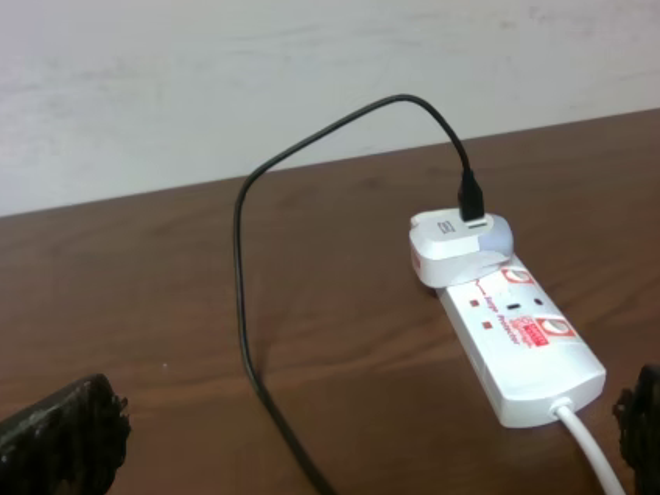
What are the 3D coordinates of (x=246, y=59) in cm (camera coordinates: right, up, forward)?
(-8.9, 20.4, 54.9)

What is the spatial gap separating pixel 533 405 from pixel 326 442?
115mm

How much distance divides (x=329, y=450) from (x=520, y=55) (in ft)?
1.645

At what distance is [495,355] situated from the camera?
0.939ft

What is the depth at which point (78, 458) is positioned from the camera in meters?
0.086

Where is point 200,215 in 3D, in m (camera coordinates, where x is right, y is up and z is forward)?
(-0.138, 0.035, 0.553)

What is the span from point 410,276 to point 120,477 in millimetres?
237

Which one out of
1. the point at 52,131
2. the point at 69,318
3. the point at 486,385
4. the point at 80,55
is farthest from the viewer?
the point at 52,131

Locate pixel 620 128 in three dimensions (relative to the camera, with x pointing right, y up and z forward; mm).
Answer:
(354, 145, 584)

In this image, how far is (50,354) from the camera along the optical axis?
395 mm

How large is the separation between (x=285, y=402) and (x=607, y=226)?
30.9 centimetres

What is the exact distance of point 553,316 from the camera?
30.7 cm

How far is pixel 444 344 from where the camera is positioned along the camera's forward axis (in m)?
0.334

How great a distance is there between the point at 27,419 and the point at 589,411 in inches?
10.98

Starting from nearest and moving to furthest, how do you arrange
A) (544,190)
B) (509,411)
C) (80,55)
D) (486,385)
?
(509,411)
(486,385)
(544,190)
(80,55)

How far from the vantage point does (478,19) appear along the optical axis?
548 millimetres

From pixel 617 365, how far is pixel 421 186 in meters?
0.284

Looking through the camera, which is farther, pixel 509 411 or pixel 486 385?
pixel 486 385

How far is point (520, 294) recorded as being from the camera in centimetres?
32.6

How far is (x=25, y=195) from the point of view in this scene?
60.8 centimetres

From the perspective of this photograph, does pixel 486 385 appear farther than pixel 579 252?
No

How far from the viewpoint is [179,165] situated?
607 mm

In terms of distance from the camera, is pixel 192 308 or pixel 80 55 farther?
pixel 80 55
